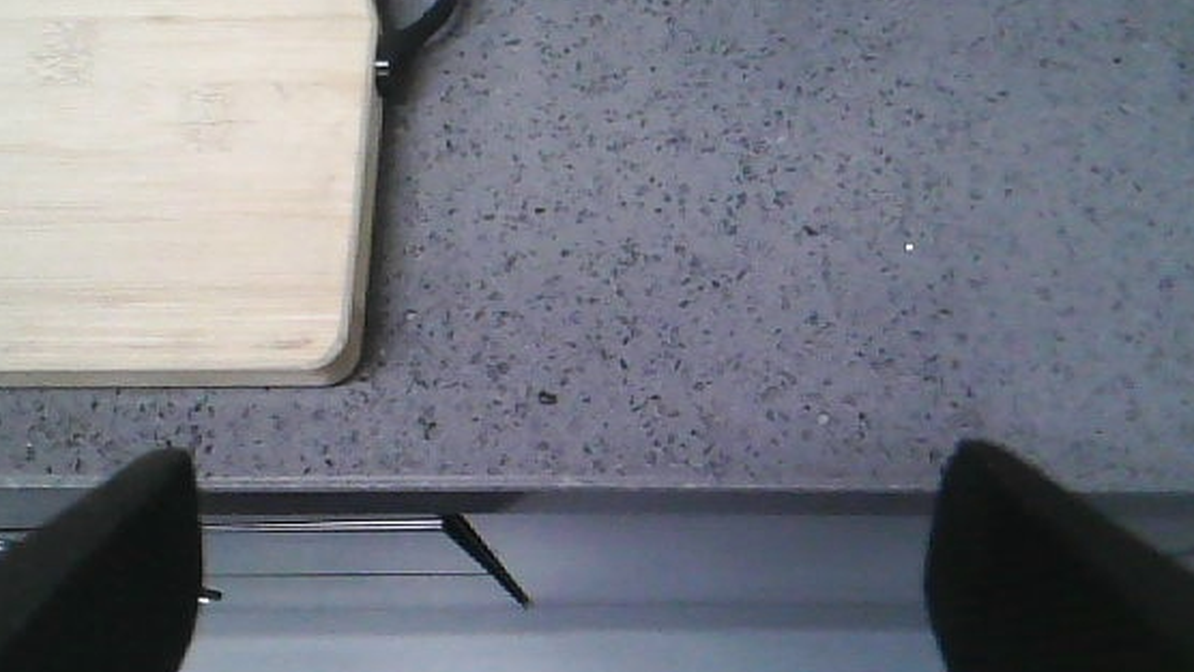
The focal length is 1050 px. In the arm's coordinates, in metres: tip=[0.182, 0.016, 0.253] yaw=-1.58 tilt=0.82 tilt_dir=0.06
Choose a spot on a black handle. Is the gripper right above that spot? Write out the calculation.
Black handle: pixel (400, 41)
Going straight down, the gripper lands at: (638, 635)
Error right in the image ≈ -0.056 m
Error up in the image ≈ 0.154 m
Image right, in the arm's axes = (cos(yaw), sin(yaw)) = (cos(-1.58), sin(-1.58)) = (-0.009, -1.000)
Image up, in the arm's axes = (-sin(yaw), cos(yaw)) = (1.000, -0.009)
Move = error right × image right + error up × image up = -0.056 × (-0.009, -1.000) + 0.154 × (1.000, -0.009) = (0.155, 0.055) m
New position = tip + move = (0.182, 0.016) + (0.155, 0.055) = (0.337, 0.071) m
Distance to move = √(0.155² + 0.055²) = 0.164 m
Lined up (within 0.02 m)? 0.164 ≥ 0.02, so no
